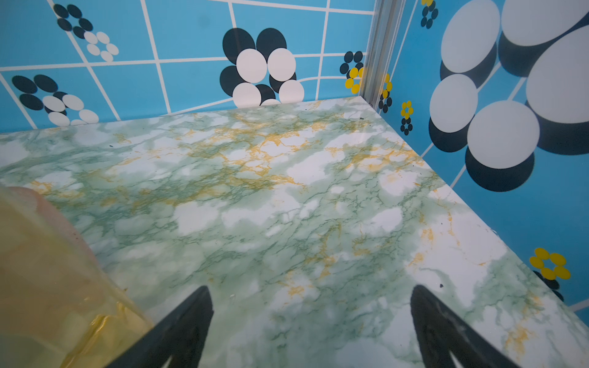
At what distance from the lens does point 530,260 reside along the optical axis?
253 millimetres

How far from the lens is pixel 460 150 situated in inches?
12.66

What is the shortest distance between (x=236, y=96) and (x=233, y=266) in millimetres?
340

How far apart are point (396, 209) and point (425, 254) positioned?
5.5cm

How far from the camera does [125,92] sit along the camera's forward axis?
35.9 cm

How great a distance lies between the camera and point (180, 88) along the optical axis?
1.256 feet

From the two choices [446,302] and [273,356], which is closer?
[273,356]

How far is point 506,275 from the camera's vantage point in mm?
200

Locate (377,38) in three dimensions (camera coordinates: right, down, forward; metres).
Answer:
(0.146, -0.270, 0.423)

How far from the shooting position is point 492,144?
27.9 centimetres

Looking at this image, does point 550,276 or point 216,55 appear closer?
point 550,276

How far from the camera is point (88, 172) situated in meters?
0.26

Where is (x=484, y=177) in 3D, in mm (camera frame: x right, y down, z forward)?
(254, -3, 294)

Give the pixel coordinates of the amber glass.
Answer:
[48,280]

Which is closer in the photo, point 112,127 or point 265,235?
point 265,235

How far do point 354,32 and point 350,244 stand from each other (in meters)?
0.40

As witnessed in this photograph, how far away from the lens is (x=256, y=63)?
1.315 feet

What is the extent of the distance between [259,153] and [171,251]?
160 mm
